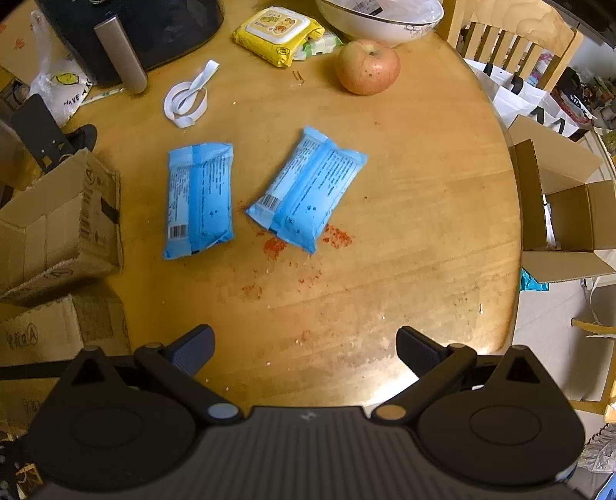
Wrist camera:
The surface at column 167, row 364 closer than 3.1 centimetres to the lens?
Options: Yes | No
No
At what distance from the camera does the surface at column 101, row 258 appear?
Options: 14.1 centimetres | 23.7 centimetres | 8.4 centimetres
23.7 centimetres
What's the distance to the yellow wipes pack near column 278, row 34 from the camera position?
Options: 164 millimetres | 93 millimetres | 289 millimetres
289 millimetres
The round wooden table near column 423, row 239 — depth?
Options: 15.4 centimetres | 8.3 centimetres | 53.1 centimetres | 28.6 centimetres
28.6 centimetres
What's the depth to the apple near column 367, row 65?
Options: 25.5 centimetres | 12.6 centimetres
25.5 centimetres
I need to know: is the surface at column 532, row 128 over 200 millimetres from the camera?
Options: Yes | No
Yes
